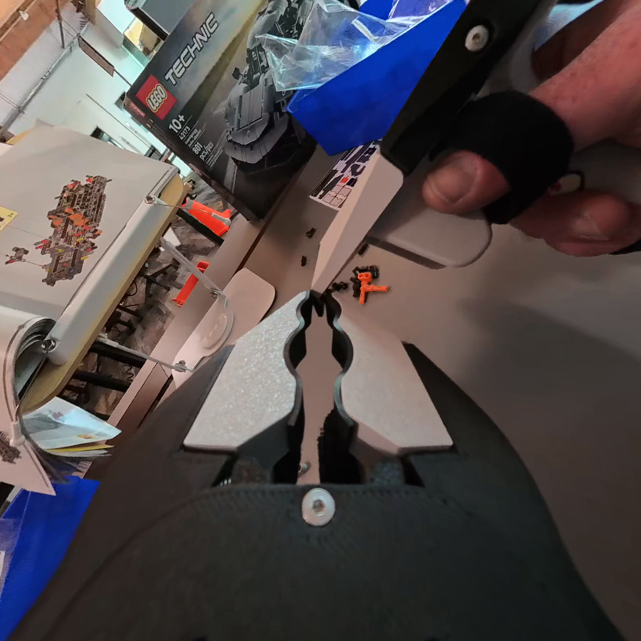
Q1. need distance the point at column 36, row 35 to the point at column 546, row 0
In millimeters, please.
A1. Around 8205 millimeters, point to point.

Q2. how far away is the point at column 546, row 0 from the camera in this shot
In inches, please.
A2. I'd estimate 3.1 inches.

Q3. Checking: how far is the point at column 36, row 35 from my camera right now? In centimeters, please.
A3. About 459.5 centimeters from the camera.

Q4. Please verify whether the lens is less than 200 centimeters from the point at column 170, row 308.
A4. Nope.

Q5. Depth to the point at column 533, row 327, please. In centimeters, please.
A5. Maybe 17.7 centimeters.

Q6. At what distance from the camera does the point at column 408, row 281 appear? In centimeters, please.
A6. I'd say 25.5 centimeters.

